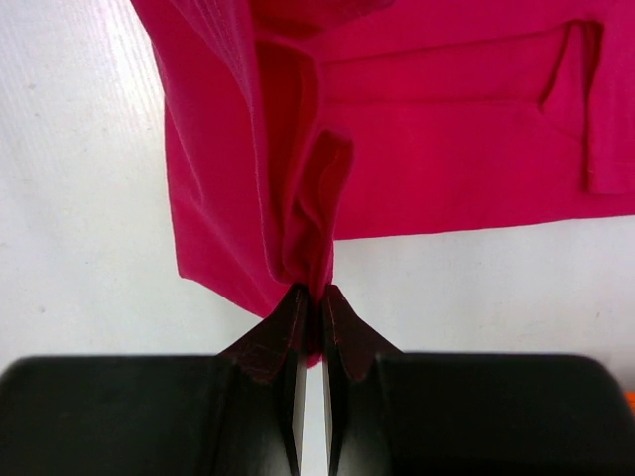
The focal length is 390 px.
| the point at (154, 163) depth estimate (centimetres) | 25.6 |
| relative depth the point at (483, 341) wrt the point at (36, 132) (centimetres) | 8.7 |
| depth of the point at (514, 373) (centimetres) | 3.2 |
| the point at (360, 352) distance from viewpoint (centimetres) | 8.0 |
| Euclidean the point at (483, 341)–the point at (154, 163) (centimetres) | 29.4 |
| real distance the point at (605, 64) to the point at (455, 203) (centimetres) | 12.2 |
